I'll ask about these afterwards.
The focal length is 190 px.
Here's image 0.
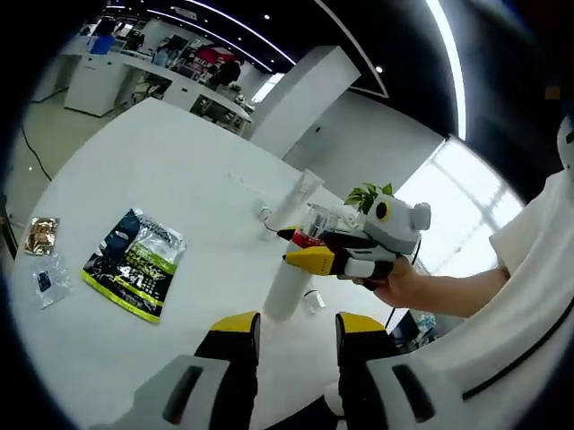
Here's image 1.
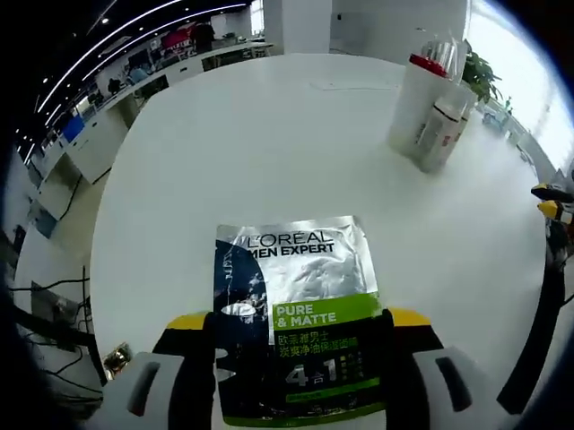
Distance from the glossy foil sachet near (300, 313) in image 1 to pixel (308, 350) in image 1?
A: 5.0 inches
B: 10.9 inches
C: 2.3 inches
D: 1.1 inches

D

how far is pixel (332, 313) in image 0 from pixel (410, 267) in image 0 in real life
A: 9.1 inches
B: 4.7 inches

A

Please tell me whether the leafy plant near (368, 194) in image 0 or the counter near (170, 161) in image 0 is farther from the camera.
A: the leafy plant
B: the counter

A

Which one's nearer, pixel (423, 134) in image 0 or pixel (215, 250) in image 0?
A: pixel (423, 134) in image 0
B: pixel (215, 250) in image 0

B

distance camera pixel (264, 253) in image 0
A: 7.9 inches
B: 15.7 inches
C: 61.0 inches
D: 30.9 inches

B

